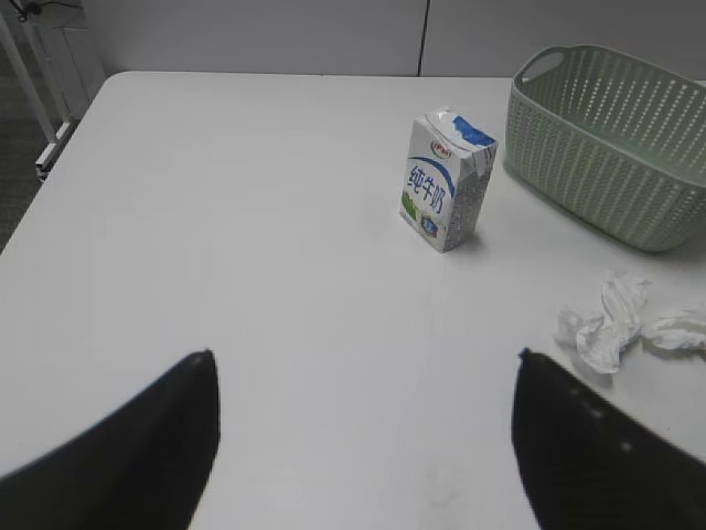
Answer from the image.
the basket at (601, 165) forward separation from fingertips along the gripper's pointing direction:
36.1 cm
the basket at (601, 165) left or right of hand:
Right
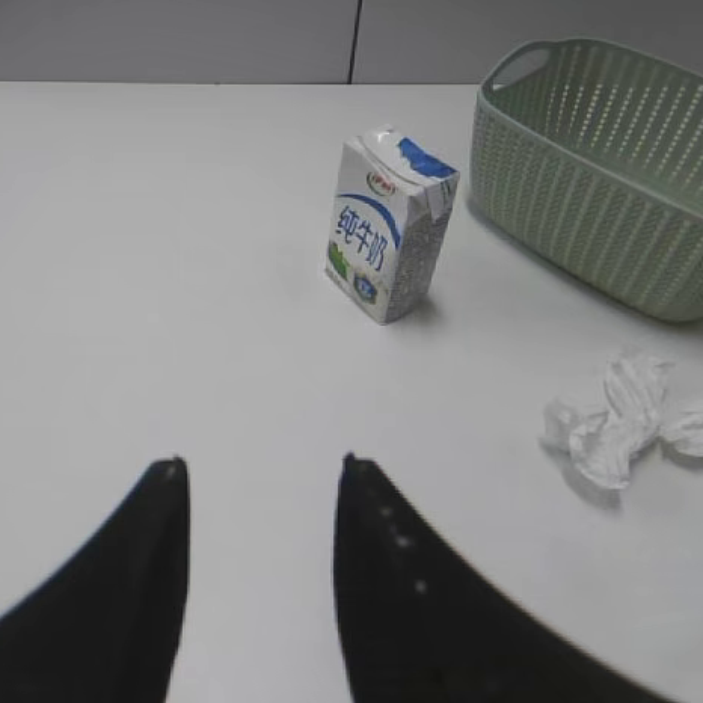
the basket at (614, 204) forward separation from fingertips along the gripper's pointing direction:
35.2 cm
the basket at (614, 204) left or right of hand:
Right
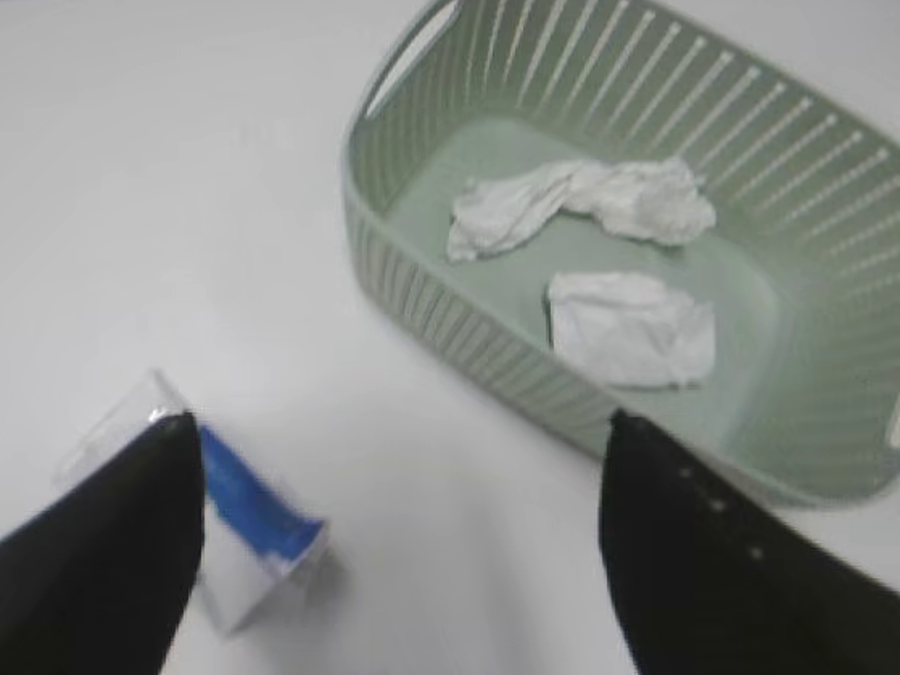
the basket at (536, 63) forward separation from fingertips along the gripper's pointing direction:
24.0 cm
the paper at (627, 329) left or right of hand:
Right
